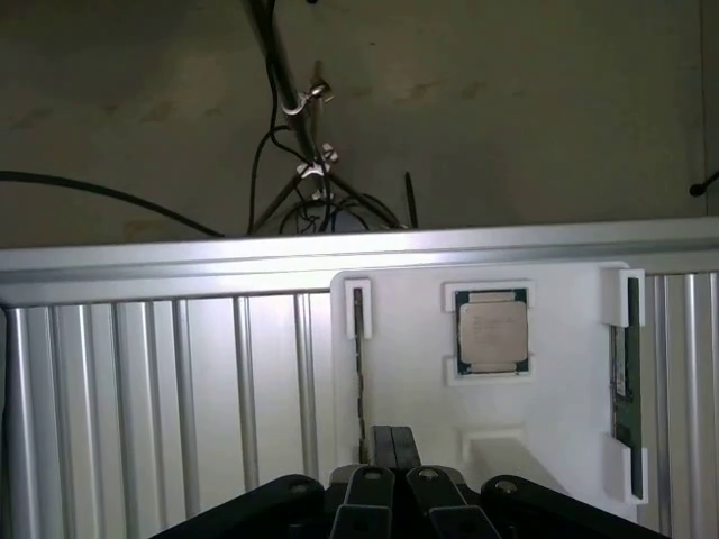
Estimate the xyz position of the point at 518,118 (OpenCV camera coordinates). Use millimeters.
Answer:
(425, -416, 1170)

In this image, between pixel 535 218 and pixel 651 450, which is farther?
pixel 535 218

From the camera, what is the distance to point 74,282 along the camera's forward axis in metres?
0.28

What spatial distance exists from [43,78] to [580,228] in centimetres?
136.8

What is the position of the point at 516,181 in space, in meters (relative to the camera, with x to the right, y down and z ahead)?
(0.416, -0.246, 1.162)

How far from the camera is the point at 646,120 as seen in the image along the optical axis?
3.880 ft

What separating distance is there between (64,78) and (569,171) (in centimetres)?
134.6

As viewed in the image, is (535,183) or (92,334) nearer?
(92,334)

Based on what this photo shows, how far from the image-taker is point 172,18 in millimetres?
1149

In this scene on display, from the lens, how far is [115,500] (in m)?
0.29

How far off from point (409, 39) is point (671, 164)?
30.71 inches

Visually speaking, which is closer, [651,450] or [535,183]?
[651,450]

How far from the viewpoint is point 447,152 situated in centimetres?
115.7

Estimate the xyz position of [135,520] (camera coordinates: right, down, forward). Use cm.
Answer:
(-14.6, 16.1, 28.6)

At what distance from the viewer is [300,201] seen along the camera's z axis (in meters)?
1.04

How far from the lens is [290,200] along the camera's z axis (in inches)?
41.07

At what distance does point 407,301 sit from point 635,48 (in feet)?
4.33

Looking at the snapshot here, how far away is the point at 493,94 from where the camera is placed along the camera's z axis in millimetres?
1169

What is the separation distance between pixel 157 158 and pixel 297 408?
1.04 meters

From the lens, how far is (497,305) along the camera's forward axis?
27.2 cm

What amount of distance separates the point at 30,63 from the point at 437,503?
1.48m
